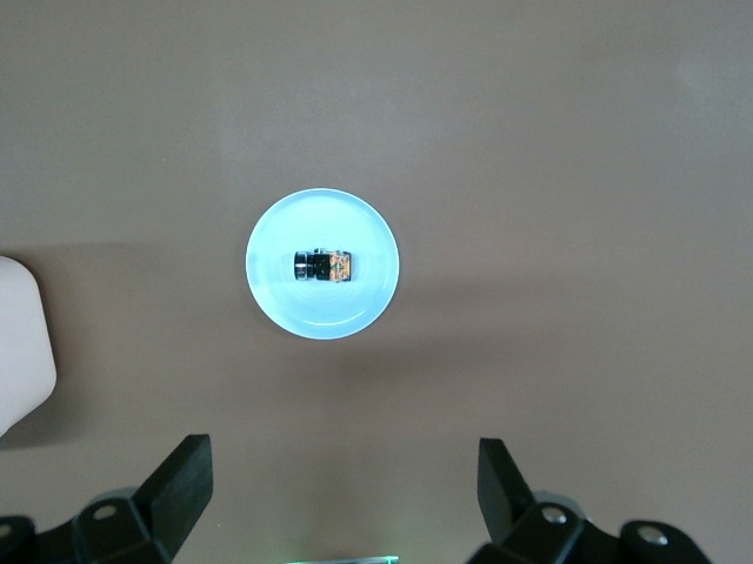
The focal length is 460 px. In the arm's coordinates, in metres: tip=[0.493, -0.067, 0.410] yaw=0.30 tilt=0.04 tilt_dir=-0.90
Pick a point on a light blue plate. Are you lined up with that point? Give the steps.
Light blue plate: pixel (318, 217)
Spot straight below the gripper: (362, 280)
Gap right in the image ≈ -0.051 m
Gap up in the image ≈ 0.079 m
Image right, in the arm's axes = (cos(yaw), sin(yaw)) = (cos(0.30), sin(0.30)) = (0.955, 0.296)
Image up, in the arm's axes = (-sin(yaw), cos(yaw)) = (-0.296, 0.955)
Move = gap right * image right + gap up * image up = -0.051 * (0.955, 0.296) + 0.079 * (-0.296, 0.955) = (-0.072, 0.060) m
Goal = tip + move = (0.493, -0.067) + (-0.072, 0.060) = (0.421, -0.007) m
Length of the move = sqrt((-0.072)^2 + 0.060^2) = 0.094 m
Lined up (within 0.02 m)? 0.094 >= 0.02, so no
